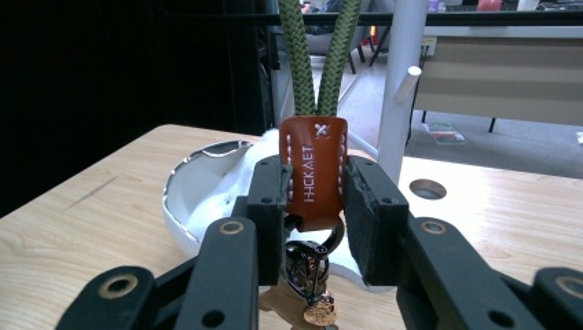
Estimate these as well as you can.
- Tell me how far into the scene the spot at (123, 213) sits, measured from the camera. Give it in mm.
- Around 411 mm.
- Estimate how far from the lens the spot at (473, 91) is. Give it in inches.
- Its depth is about 51.4 in.
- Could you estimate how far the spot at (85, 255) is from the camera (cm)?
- Close to 35.1 cm.
